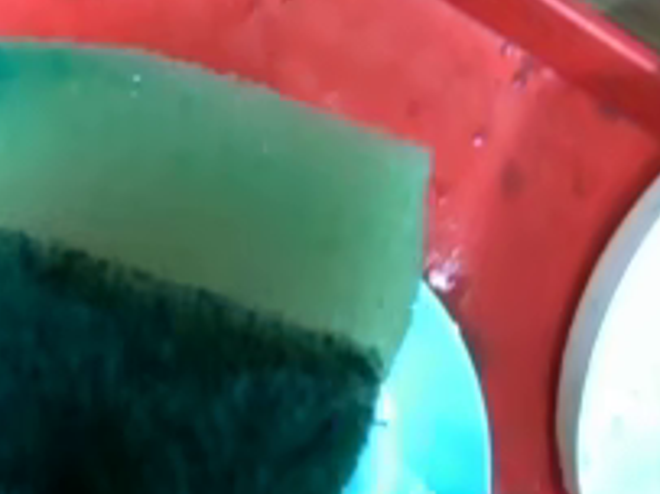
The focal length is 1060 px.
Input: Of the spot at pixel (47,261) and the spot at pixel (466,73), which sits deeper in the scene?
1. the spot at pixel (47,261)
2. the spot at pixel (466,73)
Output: 2. the spot at pixel (466,73)
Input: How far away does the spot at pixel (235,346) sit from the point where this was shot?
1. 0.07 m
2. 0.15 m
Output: 1. 0.07 m
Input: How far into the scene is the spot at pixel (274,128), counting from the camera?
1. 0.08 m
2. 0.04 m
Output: 1. 0.08 m
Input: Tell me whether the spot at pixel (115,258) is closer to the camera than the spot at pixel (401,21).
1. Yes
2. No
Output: 1. Yes
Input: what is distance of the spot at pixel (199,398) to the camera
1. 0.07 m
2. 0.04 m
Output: 1. 0.07 m
